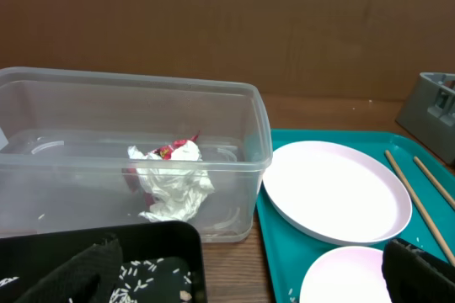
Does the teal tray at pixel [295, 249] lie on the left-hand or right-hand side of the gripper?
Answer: Right
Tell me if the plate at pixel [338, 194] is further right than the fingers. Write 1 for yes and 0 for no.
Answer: 1
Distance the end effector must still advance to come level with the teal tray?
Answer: 14 centimeters
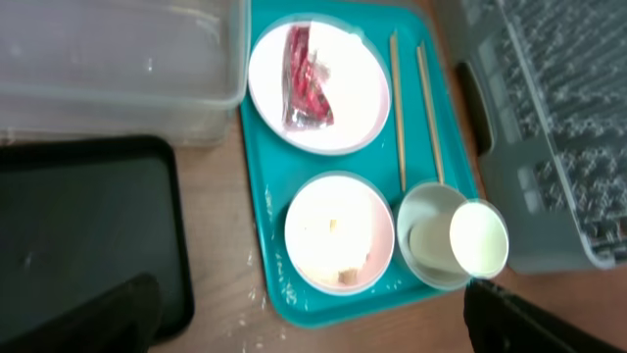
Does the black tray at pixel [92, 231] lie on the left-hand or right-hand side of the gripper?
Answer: Left
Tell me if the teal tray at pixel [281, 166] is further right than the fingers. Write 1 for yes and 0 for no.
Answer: 0
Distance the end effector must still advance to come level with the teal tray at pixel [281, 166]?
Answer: 27 centimeters
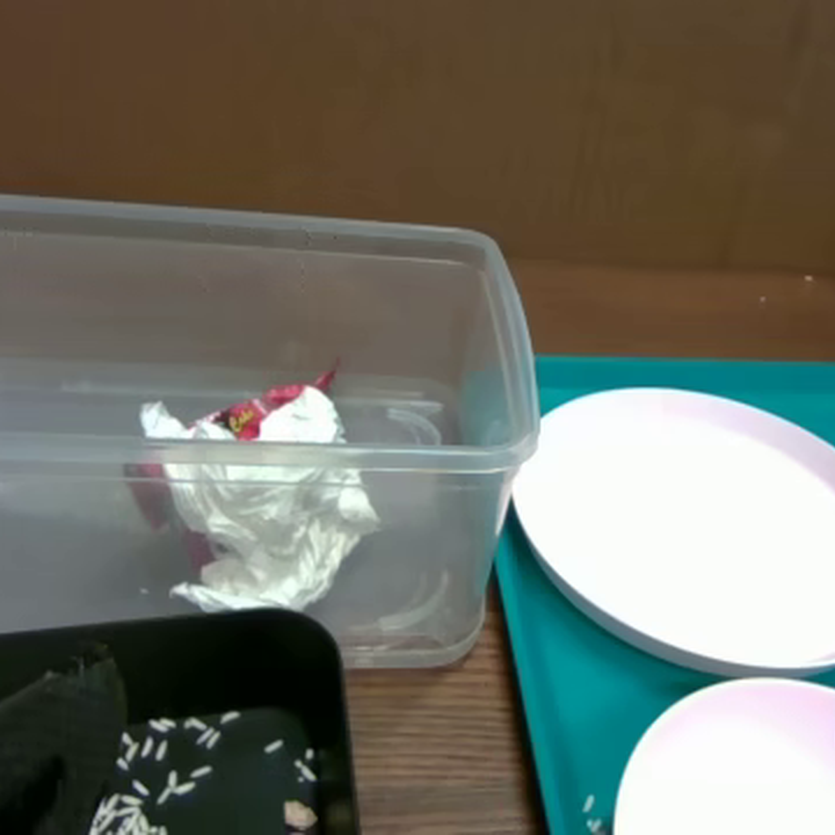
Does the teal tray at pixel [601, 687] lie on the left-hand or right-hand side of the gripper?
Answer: Right
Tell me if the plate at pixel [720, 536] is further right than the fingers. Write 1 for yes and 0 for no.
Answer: 1
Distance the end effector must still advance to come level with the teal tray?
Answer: 14 centimeters
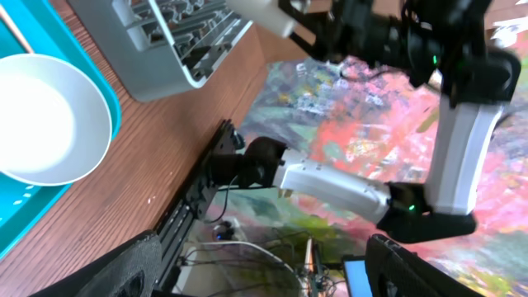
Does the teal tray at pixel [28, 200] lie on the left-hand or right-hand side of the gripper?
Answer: Left
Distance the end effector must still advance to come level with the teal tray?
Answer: 14 centimeters
